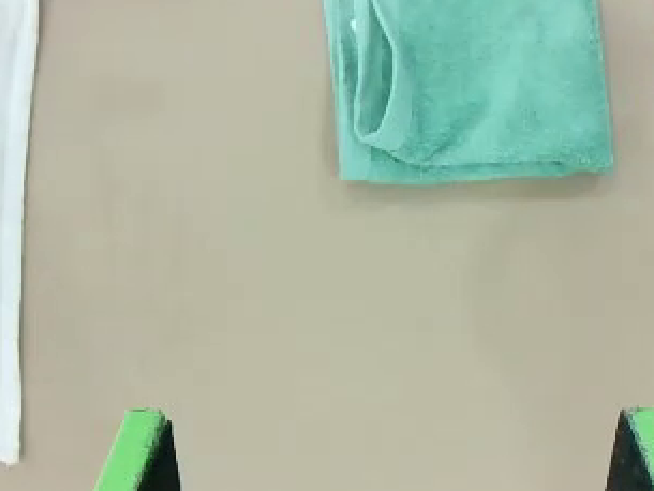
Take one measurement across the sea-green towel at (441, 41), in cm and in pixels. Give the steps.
Real size: about 17.5 cm
Edge pixels: (330, 52), (599, 26)
Apparent size = sqrt((599 - 330)^2 + (52 - 26)^2) = 270 px
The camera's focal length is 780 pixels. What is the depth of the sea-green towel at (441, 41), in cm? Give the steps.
Distance from the camera = focal length * real size / apparent size = 780 * 17.5 / 270 = 50.6 cm
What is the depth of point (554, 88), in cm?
46.7
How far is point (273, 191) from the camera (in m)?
0.510
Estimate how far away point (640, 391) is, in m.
0.477
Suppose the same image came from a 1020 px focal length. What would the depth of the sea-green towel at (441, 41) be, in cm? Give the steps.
Distance from the camera = focal length * real size / apparent size = 1020 * 17.5 / 270 = 66.1 cm
